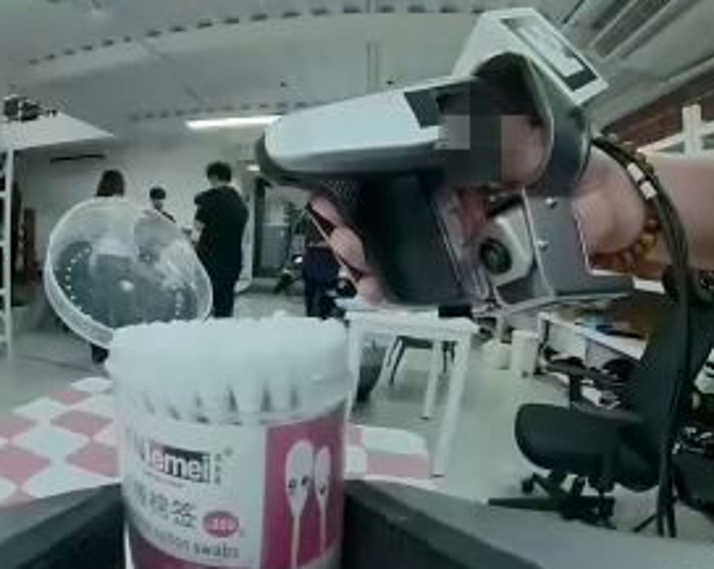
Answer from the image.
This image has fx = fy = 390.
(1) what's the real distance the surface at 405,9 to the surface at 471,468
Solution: about 3.22 m
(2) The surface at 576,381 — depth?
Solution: about 1.83 m
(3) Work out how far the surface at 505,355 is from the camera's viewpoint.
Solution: about 4.53 m
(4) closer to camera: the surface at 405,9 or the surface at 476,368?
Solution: the surface at 405,9
